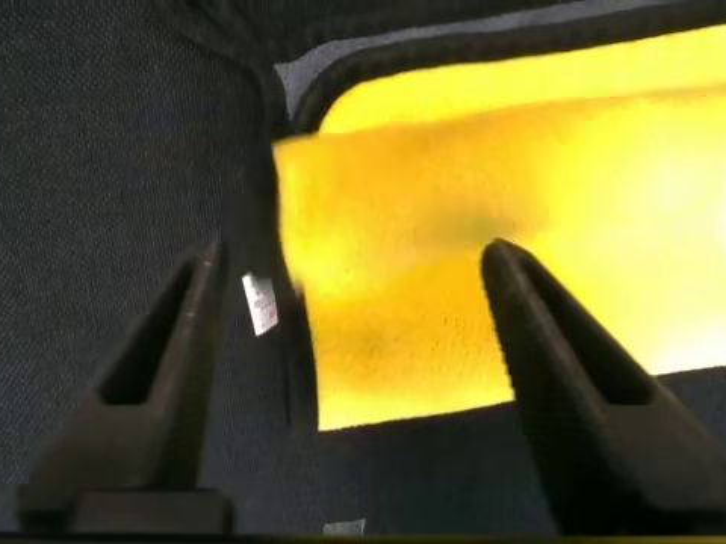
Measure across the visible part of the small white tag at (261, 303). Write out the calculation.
Physical size ≈ 2.1 cm
Endpoints: (255, 277), (268, 330)
Size in the image = √((268 − 255)² + (330 − 277)²) = 55 px
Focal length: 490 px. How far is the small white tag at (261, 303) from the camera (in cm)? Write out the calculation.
Distance from the camera = focal length × physical size ÷ size in the image = 490 × 2.1 ÷ 55 = 18.7 cm
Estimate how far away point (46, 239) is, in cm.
17.4
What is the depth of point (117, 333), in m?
0.184
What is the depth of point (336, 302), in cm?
16.9
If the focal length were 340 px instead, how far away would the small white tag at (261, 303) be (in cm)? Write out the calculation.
Distance from the camera = focal length × physical size ÷ size in the image = 340 × 2.1 ÷ 55 = 13.0 cm
